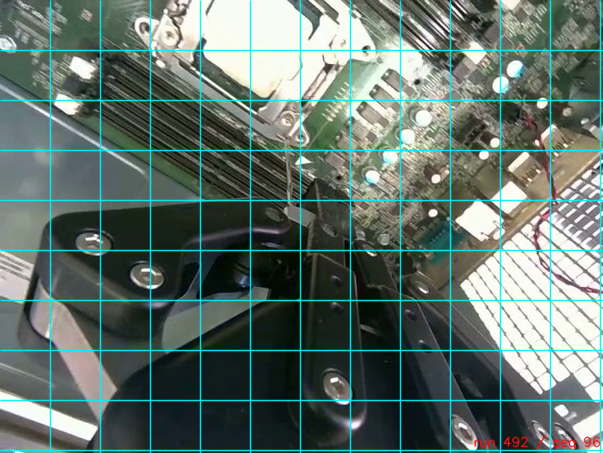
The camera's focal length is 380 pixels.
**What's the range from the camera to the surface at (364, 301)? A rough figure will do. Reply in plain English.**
Roughly 10 centimeters from the viewpoint.

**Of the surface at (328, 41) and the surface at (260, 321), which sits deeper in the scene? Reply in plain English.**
The surface at (328, 41) is further.

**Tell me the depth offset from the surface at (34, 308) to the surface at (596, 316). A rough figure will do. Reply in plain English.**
Approximately 7 centimeters.

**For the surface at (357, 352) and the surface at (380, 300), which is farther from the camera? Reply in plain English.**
I think the surface at (380, 300).

